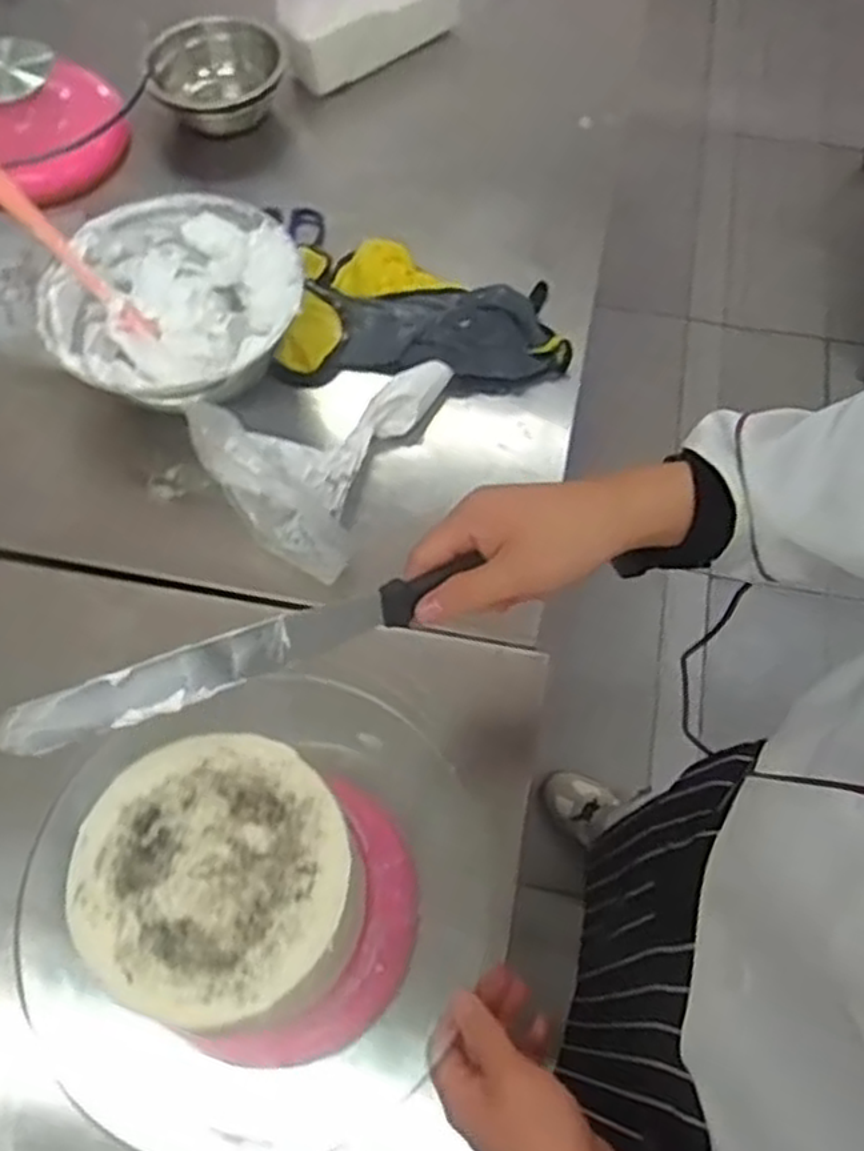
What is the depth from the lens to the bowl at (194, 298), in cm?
81.7
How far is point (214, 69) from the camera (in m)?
0.950
